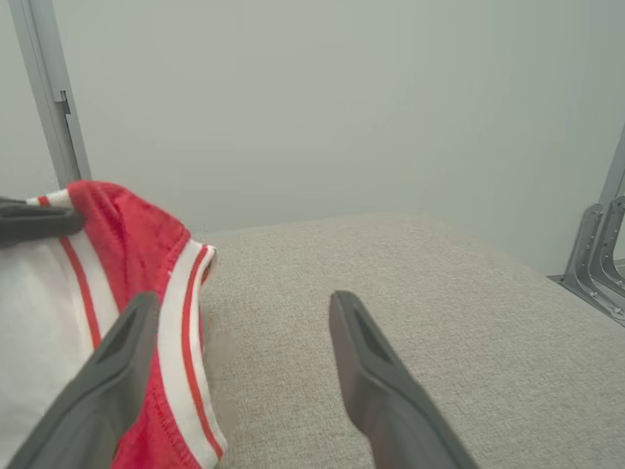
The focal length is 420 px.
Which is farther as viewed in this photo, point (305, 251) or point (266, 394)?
point (305, 251)

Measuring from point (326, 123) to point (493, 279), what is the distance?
0.44 meters

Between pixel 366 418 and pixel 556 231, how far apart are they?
102.5 centimetres

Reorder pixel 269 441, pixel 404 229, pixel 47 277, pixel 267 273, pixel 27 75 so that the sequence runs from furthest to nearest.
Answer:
pixel 27 75 > pixel 404 229 > pixel 267 273 > pixel 269 441 > pixel 47 277

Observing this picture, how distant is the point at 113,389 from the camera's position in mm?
72

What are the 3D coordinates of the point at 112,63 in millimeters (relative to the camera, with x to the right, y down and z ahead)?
(-305, -265, 621)

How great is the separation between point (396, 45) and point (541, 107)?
11.98 inches

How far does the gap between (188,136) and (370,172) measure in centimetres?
33.5

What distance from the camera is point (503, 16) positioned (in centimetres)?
76.0

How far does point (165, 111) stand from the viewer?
66.8cm

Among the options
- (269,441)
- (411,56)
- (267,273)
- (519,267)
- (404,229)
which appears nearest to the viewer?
(269,441)

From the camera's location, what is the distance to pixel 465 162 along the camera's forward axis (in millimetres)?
853

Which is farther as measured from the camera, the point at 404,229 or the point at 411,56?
the point at 411,56

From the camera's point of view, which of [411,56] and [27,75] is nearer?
[27,75]

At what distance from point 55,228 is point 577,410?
0.958 feet

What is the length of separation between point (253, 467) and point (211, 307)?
142 mm

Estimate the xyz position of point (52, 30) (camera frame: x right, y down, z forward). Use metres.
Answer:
(-0.382, -0.305, 0.584)

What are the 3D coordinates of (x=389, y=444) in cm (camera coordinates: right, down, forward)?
(1.3, 3.5, 7.1)

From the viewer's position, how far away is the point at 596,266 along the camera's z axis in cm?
100.3

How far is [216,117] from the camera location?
69.5cm

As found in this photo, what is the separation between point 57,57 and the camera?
1.966 feet

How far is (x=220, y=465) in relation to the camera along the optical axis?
19.9 centimetres

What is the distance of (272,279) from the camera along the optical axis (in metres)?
0.37
